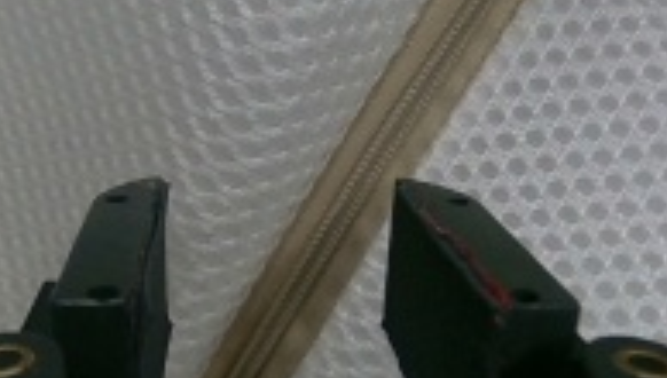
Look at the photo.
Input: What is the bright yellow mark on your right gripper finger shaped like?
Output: The mark is red, not yellow; it's a streak.
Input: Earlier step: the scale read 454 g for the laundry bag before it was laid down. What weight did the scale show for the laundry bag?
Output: 454 g
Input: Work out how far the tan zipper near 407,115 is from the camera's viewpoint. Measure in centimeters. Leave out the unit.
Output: 15.0
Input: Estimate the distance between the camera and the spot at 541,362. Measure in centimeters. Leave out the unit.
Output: 7.9
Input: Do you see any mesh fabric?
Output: Yes, there is pale mesh fabric in view.
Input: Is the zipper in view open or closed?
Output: The part of the zipper I can see is closed.
